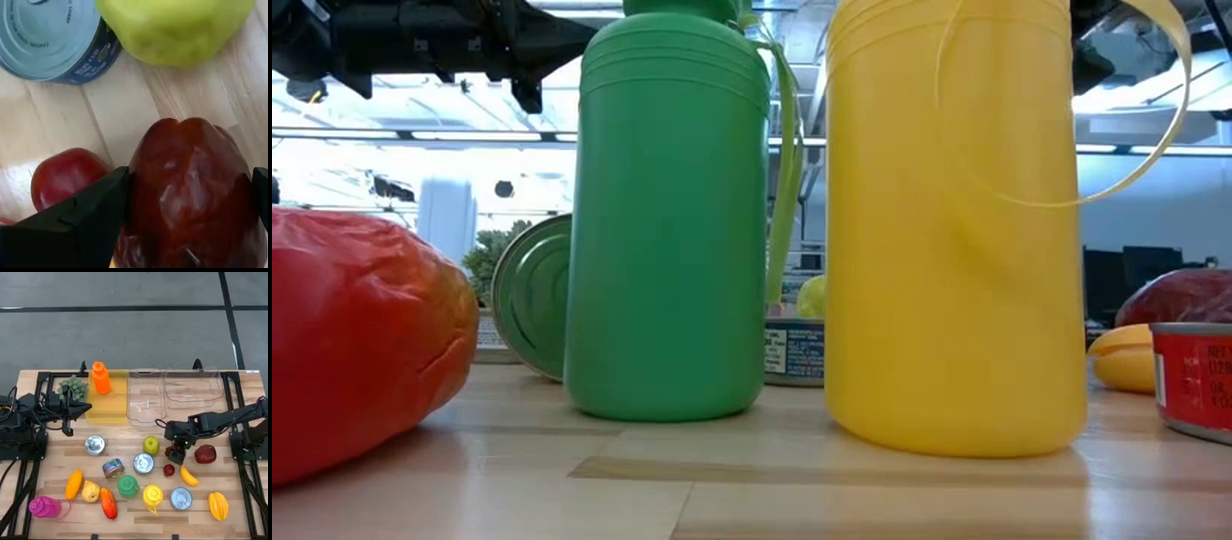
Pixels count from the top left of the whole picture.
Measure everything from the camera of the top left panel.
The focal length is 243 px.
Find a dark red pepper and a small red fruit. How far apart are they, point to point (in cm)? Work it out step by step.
Dark red pepper: pixel (189, 194), depth ≈ 8.6 cm
Small red fruit: pixel (67, 177), depth ≈ 13.6 cm
Gap in the image plane ≈ 6.4 cm
Depth gap = 13.6 − 8.6 = 5.0 cm
Distance = √(gap in the image plane² + depth gap²) = √(6.4² + 5.0²) = 8.1 cm
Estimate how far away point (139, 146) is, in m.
0.110
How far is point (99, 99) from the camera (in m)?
0.168
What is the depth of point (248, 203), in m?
0.096
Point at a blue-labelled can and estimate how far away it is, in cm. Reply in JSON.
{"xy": [41, 37], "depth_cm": 14.2}
